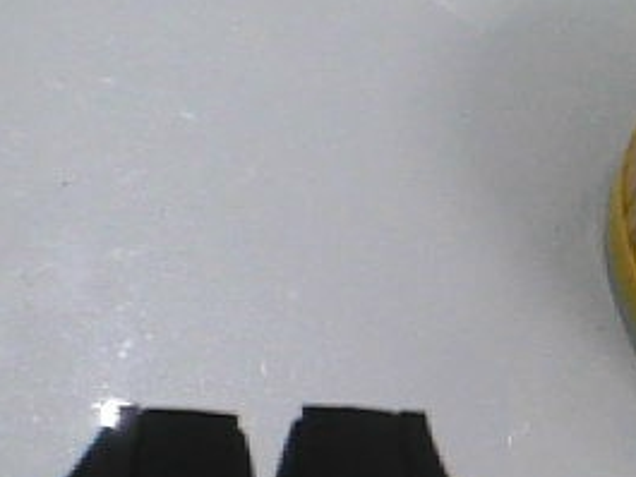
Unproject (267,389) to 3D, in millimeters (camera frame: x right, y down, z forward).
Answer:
(-16, 48, 375)

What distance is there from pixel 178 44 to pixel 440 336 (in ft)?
0.552

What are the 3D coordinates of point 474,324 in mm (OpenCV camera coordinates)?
(53, 29, 404)

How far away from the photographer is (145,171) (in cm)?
42.9

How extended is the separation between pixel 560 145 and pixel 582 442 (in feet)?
0.446

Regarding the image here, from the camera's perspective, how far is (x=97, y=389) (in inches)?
14.42

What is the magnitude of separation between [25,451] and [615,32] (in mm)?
318

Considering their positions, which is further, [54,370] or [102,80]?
[102,80]

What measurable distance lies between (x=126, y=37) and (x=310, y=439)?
1.270 feet

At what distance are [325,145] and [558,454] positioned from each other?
0.484ft

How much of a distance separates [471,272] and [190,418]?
1.034 feet

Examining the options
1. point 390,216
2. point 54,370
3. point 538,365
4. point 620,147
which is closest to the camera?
point 54,370

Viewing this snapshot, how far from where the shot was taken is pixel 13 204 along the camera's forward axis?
40.9cm

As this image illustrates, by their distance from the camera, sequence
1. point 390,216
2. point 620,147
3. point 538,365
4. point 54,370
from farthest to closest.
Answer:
1. point 620,147
2. point 390,216
3. point 538,365
4. point 54,370

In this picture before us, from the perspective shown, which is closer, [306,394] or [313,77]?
[306,394]

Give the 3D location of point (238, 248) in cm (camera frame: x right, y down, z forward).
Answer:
(-2.8, 0.3, 41.2)

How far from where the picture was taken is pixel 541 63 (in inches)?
19.69

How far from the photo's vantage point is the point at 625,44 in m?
0.516

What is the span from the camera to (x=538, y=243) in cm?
43.3

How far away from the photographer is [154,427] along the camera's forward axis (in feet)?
0.358

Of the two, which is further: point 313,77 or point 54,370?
point 313,77

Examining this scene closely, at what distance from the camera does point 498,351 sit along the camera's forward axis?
1.310 ft

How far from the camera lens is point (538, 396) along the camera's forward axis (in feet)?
1.277
